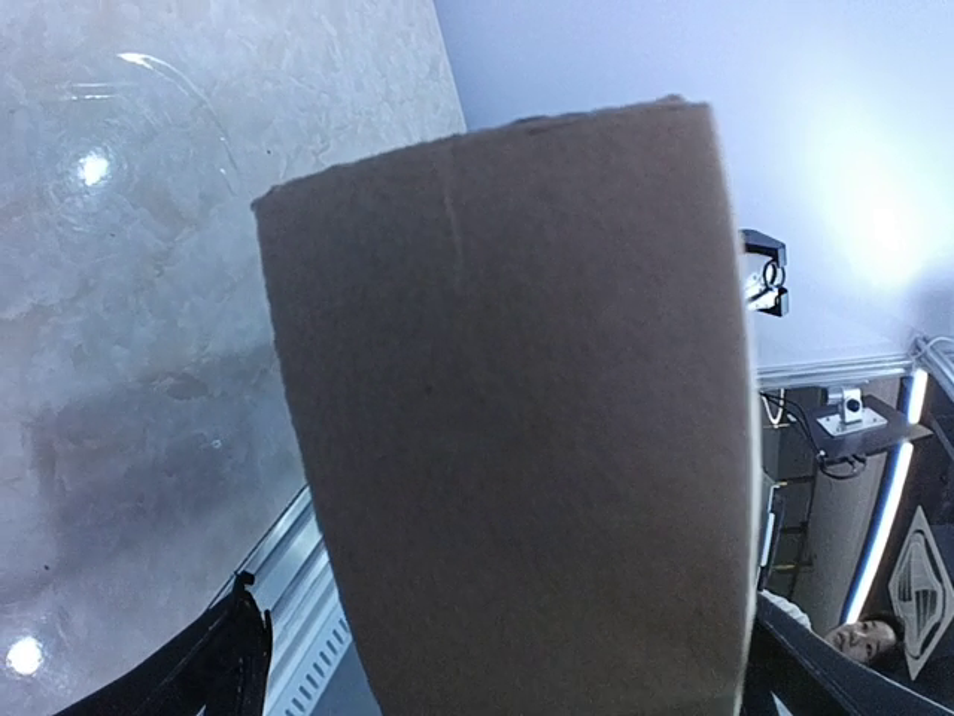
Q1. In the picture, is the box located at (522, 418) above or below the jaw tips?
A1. above

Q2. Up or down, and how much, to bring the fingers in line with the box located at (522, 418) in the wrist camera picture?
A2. 1.9 in up

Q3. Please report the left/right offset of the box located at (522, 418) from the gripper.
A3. 0.2 in right

